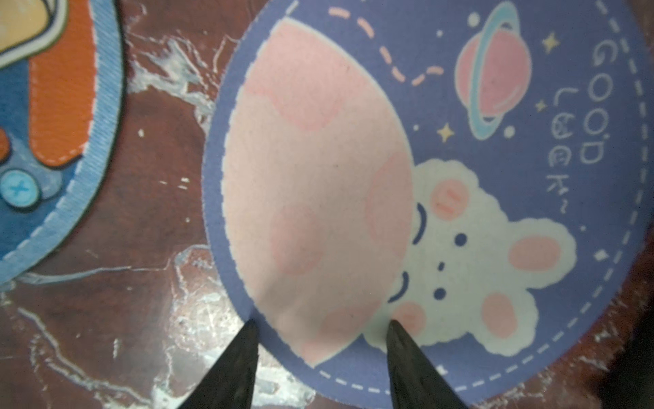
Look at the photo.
range to the pink ringed planet @ [504, 75]: 0.08 m
the red-brown marble tabletop @ [141, 230] to the surface at [172, 362] dist: 0.05 m
the surface at [305, 41] depth value: 0.08 m
the surface at [255, 121] depth value: 0.08 m
measured depth of the red-brown marble tabletop @ [141, 230]: 0.09 m
viewer distance to the surface at [165, 239]: 0.09 m
real distance the surface at [434, 112] to the pink ringed planet @ [504, 75]: 0.03 m
